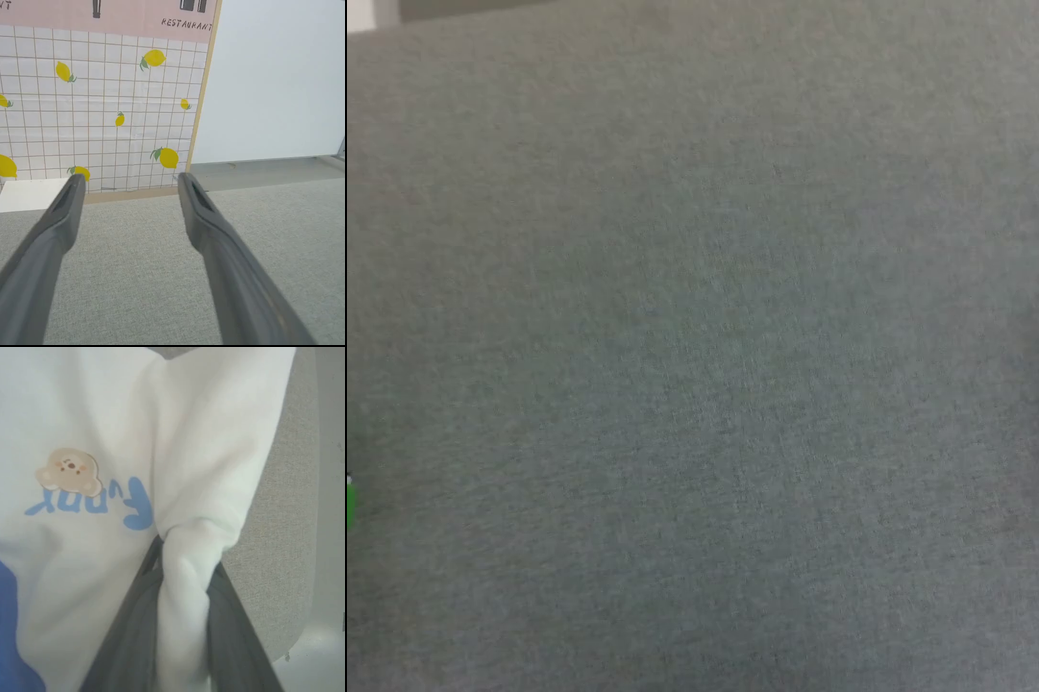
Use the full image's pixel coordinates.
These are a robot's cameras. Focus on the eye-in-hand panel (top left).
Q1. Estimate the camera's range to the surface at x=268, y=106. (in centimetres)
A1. About 125.3 centimetres.

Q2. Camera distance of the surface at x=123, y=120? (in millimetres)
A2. About 793 millimetres.

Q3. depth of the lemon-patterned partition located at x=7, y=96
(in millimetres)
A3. About 599 millimetres.

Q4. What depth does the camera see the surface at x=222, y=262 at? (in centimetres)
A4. About 9.1 centimetres.

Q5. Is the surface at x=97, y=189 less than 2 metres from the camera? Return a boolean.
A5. True

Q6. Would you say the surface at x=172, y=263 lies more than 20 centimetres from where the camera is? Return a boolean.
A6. True

